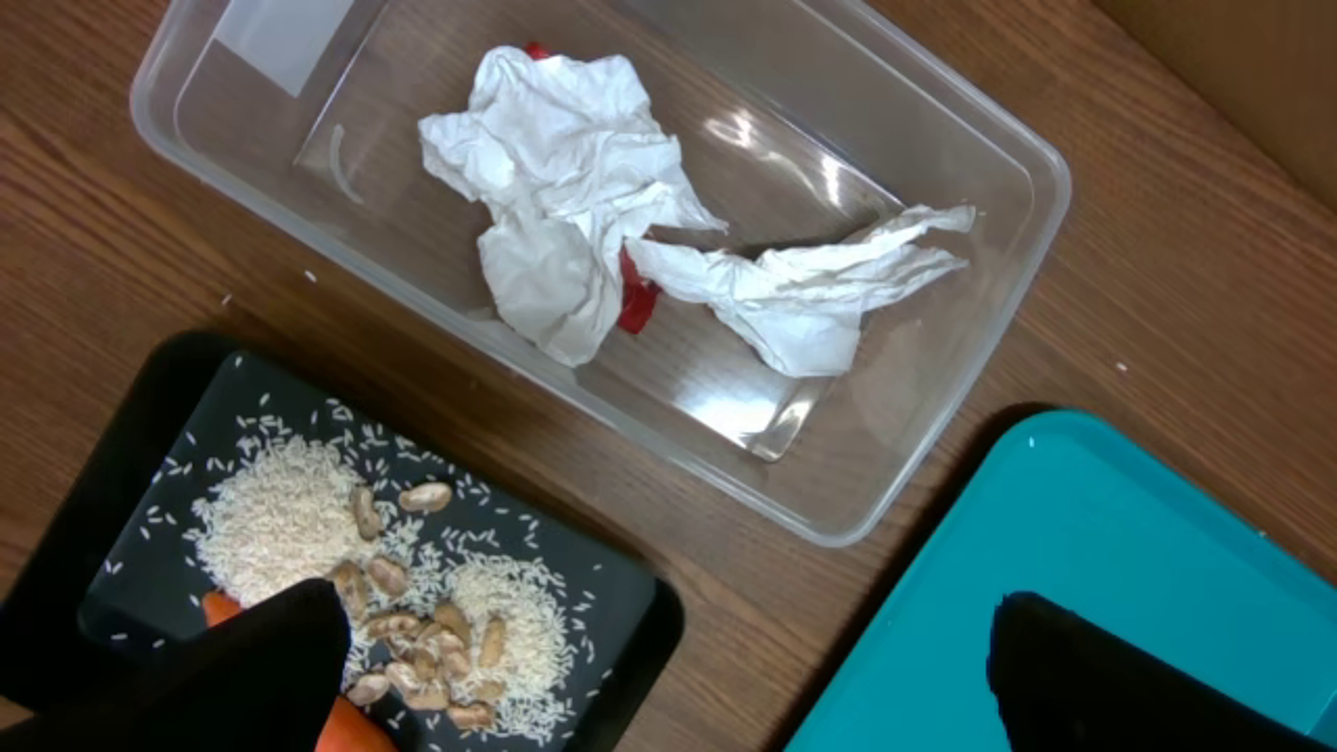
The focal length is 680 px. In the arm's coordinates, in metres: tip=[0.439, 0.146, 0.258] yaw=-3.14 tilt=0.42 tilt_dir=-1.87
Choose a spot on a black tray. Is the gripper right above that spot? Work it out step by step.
Black tray: at (201, 385)
Spot straight below the gripper: (606, 423)
Offset right in the image ≈ -0.195 m
Offset up in the image ≈ 0.014 m
Image right, in the arm's axes = (cos(yaw), sin(yaw)) = (cos(-3.14), sin(-3.14)) = (-1.000, -0.002)
Image up, in the arm's axes = (-sin(yaw), cos(yaw)) = (0.002, -1.000)
Move = offset right × image right + offset up × image up = -0.195 × (-1.000, -0.002) + 0.014 × (0.002, -1.000) = (0.195, -0.014) m
Target = tip + move = (0.439, 0.146) + (0.195, -0.014) = (0.634, 0.132) m
Length of the move = √(0.195² + (-0.014)²) = 0.196 m
Lined up (within 0.02 m)? 0.196 ≥ 0.02, so no
